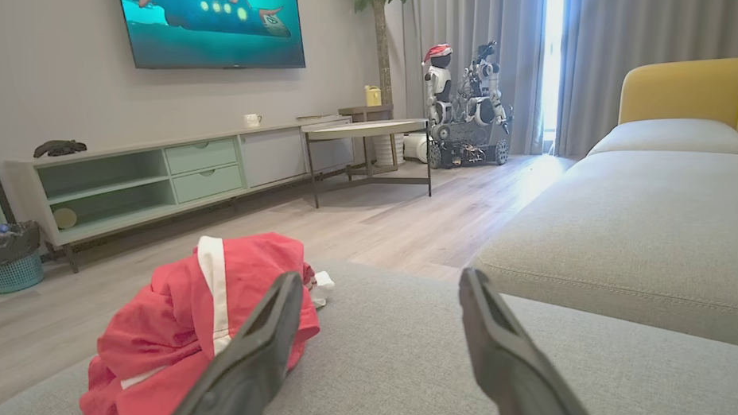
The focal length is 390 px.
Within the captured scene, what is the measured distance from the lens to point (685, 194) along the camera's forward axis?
776 millimetres

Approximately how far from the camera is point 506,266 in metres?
0.61

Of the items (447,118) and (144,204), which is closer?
(144,204)

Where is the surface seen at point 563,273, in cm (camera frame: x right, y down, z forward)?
(28.5, 9.6, 56.1)

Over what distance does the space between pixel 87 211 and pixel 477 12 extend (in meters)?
3.44

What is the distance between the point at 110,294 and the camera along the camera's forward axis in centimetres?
146.9

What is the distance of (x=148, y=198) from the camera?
83.50 inches

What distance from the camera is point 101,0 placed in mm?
2037

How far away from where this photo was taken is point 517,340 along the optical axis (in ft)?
0.25

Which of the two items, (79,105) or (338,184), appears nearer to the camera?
(79,105)

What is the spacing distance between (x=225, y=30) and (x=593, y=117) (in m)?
2.87

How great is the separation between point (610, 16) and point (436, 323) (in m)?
3.62

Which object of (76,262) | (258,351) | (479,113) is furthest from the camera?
(479,113)

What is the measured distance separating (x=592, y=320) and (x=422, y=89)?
3.93m

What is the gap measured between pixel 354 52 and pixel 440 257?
8.556 feet

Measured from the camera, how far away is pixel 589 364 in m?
0.30

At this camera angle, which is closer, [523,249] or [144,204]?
[523,249]

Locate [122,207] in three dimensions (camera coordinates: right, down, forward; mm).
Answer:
(-1265, 4, 2028)

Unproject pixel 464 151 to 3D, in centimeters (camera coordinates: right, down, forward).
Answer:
(80.9, -47.0, 339.0)

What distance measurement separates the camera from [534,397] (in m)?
0.06

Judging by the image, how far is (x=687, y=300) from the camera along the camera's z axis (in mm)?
467

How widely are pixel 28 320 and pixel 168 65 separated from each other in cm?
150.7

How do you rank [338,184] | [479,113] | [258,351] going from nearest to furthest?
[258,351] → [338,184] → [479,113]
